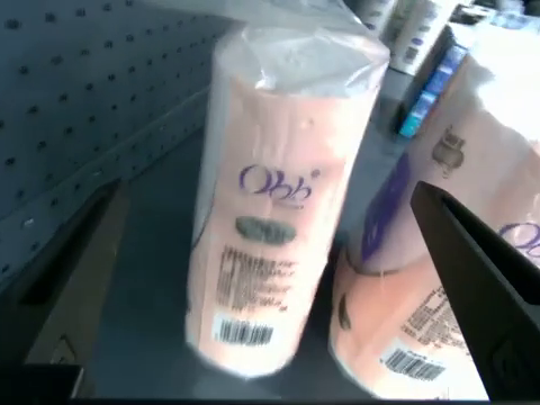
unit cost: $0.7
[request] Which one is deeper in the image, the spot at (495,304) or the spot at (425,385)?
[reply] That's the spot at (425,385).
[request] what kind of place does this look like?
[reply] it looks like a store shelf with a dark surface and a perforated metal panel.
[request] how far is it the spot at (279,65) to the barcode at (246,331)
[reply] Roughly 0.139 m.
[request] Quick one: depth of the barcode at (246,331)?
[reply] It's roughly 0.198 m from the lens.
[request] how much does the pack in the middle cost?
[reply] can't tell from the photo
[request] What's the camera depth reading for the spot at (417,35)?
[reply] It's about 0.831 m away.
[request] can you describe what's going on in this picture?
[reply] a gripper's two dark jaws reach in from the sides toward a pale peach cylindrical pack wrapped in clear plastic. more plastic-wrapped packs sit to the right, and a few other items are in the background. there's a grey panel full of small holes on the left.
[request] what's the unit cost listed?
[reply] $0.7
